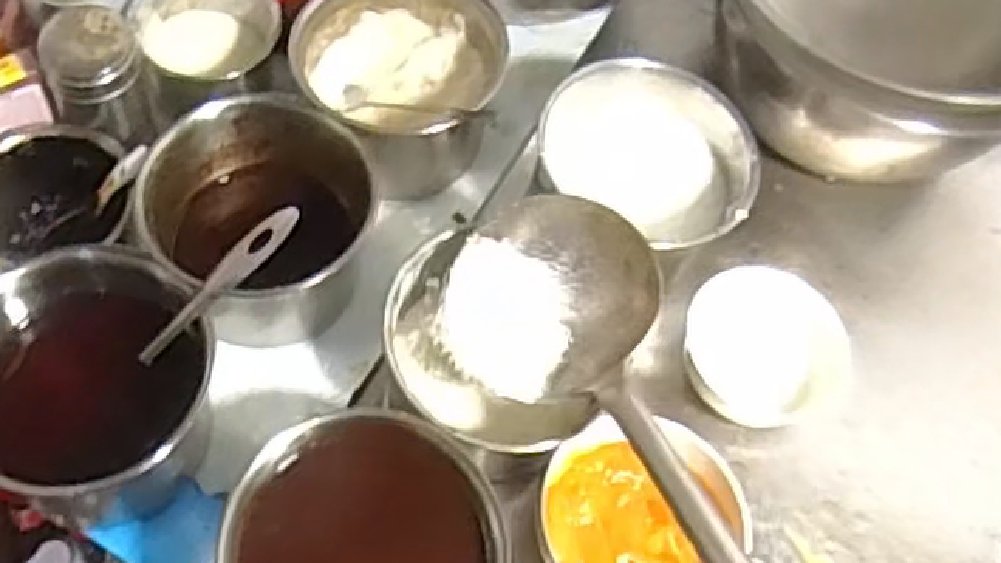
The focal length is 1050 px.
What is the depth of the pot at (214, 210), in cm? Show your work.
Edge pixels: (257, 92), (257, 348)
Real size ≈ 17.8 cm
Apparent size = 348 - 92 = 256 px
Depth = focal length × real size / apparent size = 1050 × 17.8 / 256 = 73.0 cm
